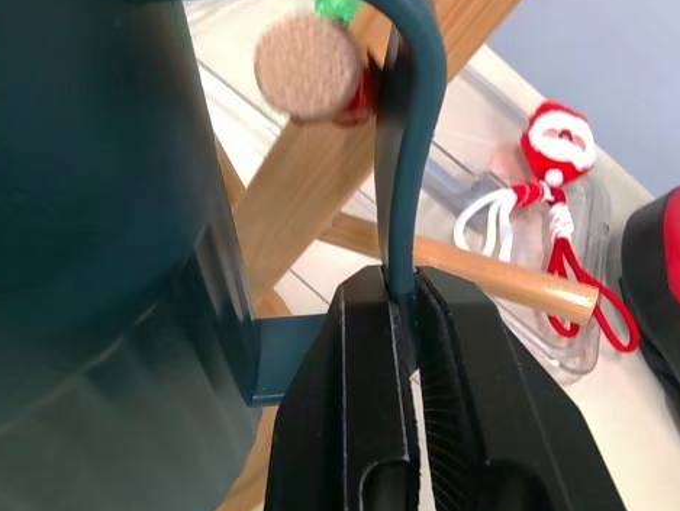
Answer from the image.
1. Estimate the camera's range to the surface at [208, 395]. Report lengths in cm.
Around 9 cm
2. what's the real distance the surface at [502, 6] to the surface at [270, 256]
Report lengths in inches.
Around 3 in
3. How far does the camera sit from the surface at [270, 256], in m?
Around 0.15 m
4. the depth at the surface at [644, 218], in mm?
Around 393 mm
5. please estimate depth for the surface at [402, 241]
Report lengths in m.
Around 0.08 m
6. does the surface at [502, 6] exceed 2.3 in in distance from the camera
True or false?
True
